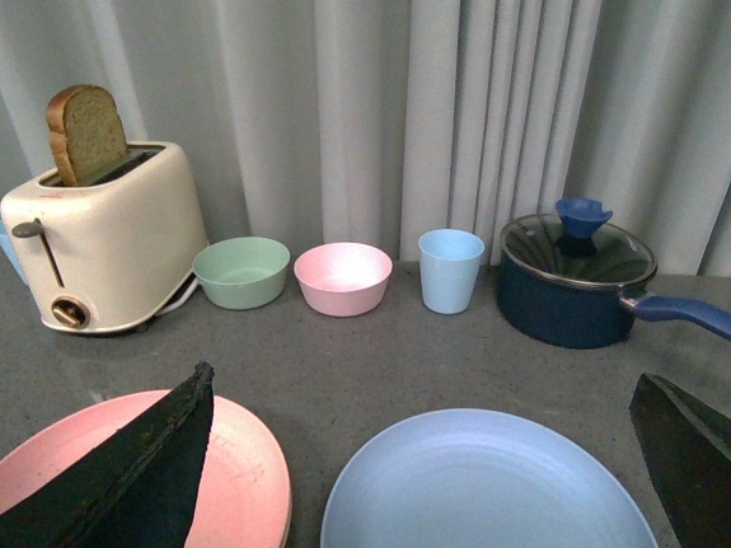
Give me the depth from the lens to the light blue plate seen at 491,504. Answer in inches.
The depth is 14.8 inches.
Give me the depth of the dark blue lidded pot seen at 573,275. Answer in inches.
The depth is 20.1 inches.
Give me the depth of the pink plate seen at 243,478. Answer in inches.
The depth is 15.3 inches.
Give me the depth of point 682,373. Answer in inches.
The depth is 20.0 inches.
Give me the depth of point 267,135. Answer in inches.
The depth is 25.3 inches.
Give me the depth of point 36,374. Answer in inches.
The depth is 20.3 inches.
